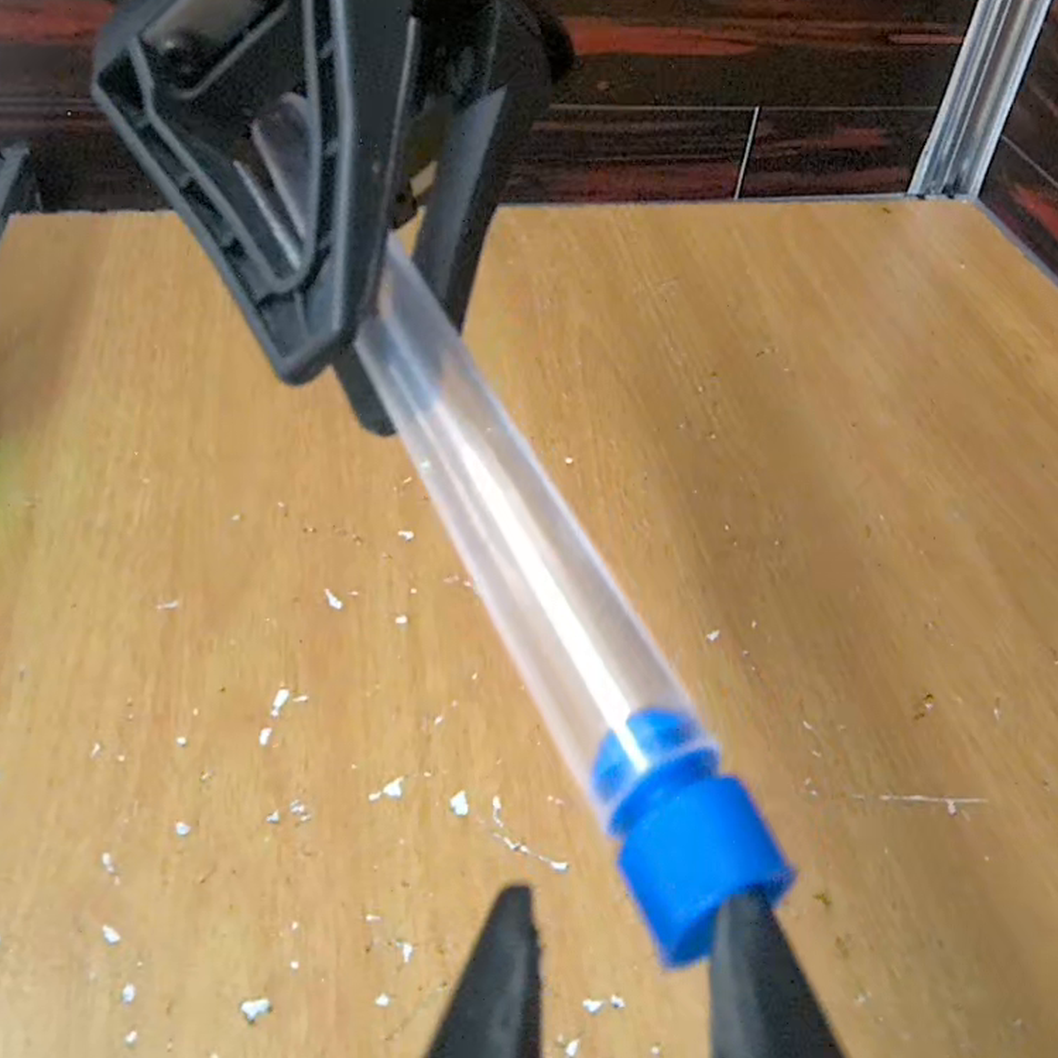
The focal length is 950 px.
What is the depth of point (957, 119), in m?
0.802
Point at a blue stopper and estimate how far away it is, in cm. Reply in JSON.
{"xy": [704, 852], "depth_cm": 9.7}
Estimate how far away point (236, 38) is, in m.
0.178
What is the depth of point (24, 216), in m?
0.625
